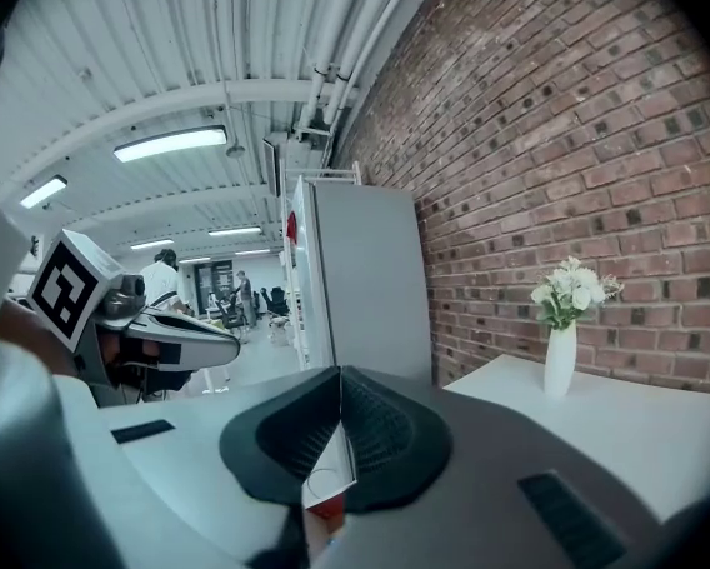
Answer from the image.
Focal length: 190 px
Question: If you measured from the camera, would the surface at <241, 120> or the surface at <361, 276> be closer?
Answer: surface at <361, 276>

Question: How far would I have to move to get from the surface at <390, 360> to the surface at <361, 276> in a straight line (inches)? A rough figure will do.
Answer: 16

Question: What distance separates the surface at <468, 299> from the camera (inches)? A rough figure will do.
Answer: 30

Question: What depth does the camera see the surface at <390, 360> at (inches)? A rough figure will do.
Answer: 32

